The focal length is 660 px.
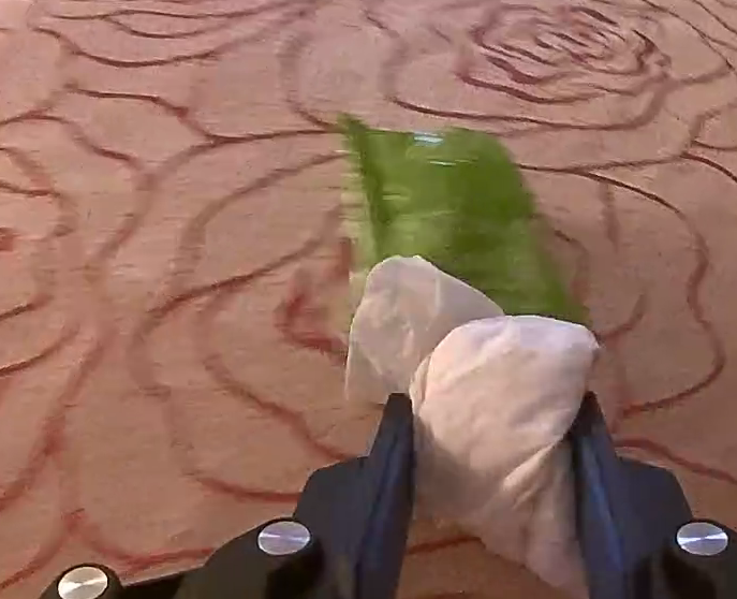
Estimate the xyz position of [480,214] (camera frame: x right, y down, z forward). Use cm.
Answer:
(2.4, -1.8, 14.1)

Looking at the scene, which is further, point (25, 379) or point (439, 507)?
point (25, 379)

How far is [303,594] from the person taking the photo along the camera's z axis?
0.238 feet

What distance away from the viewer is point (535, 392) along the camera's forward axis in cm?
10.4

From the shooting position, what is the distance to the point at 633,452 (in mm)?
136

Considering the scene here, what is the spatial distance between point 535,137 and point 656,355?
0.247 feet

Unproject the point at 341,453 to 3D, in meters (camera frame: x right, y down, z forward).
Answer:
(-0.006, 0.032, 0.134)

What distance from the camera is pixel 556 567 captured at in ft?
0.345

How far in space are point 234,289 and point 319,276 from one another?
20mm

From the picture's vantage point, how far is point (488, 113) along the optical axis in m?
0.191

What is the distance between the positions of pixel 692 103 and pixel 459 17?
0.289 ft

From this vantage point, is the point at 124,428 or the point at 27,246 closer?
the point at 124,428

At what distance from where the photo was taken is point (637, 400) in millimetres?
143

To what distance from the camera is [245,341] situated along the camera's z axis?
0.483ft

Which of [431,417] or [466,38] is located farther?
[466,38]

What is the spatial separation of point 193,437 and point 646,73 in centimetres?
18.8

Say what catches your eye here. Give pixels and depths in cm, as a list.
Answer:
- green plastic wrapper [450, 207]: 14.1 cm
- crumpled white tissue wad [509, 411]: 10.4 cm
- bedspread [58, 186]: 16.9 cm

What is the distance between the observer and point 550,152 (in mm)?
183
